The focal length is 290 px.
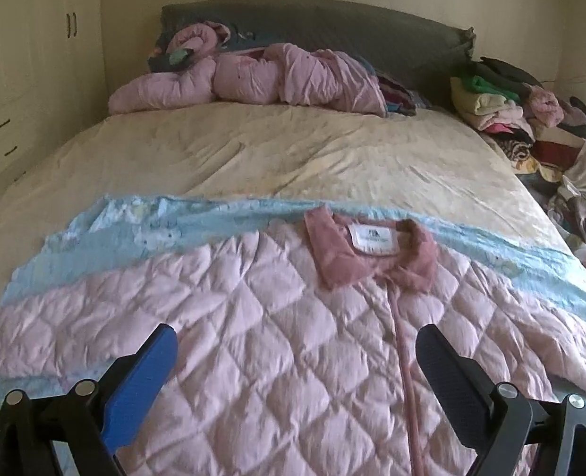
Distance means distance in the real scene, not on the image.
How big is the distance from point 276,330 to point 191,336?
10.6 cm

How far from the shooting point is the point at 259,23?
150.4 cm

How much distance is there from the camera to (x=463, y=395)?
6.6 cm

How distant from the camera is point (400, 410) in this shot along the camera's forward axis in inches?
10.55

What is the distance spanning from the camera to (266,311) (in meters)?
0.372

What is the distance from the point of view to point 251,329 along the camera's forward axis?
13.67 inches

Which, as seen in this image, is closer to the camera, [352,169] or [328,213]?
[328,213]

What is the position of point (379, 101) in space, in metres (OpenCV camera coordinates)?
(0.374, -0.592, 1.124)

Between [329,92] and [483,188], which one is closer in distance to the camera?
[483,188]

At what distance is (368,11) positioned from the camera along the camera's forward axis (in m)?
1.418

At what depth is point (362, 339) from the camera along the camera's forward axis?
1.139 feet

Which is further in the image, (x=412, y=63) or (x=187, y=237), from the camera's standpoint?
(x=412, y=63)

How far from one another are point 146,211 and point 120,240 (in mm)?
95

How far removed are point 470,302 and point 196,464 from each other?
43.4 cm

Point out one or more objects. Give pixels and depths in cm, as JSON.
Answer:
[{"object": "light blue cartoon blanket", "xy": [182, 226], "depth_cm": 51.0}, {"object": "pink quilted jacket", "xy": [295, 363], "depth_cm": 31.6}, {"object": "grey headboard", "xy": [342, 28], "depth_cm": 147.6}, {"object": "beige sheet", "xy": [276, 156], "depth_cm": 79.7}]

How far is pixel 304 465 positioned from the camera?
215 millimetres

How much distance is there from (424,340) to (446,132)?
4.498 feet

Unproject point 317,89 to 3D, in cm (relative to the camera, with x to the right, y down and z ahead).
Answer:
(10.3, -64.5, 114.4)
